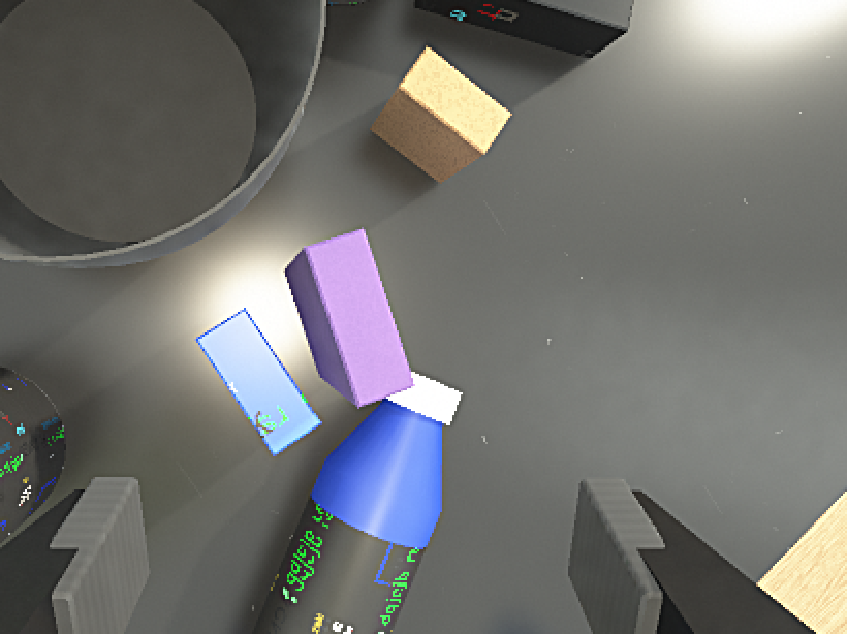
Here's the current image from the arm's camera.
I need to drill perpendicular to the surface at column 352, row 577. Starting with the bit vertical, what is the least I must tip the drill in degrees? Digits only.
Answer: 10
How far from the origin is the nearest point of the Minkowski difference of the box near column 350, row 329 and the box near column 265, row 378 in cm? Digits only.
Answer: 1.0
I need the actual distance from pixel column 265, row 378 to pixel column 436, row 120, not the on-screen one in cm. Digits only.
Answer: 11.1
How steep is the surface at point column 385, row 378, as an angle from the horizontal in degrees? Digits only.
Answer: 0
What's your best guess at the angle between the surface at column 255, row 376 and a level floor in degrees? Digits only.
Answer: 0
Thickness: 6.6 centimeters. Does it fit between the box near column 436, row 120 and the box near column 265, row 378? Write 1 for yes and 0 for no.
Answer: 1
